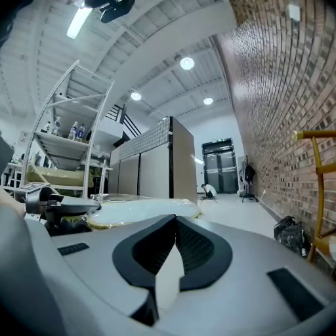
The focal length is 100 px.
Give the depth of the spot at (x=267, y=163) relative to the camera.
135.2 centimetres.

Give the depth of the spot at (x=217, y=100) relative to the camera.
506.5 centimetres.

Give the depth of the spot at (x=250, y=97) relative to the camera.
140.6 centimetres.

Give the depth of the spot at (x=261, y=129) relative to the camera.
133.0 centimetres.

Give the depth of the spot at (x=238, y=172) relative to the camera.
445.8 centimetres.

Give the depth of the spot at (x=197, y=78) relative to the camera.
388.1 centimetres.

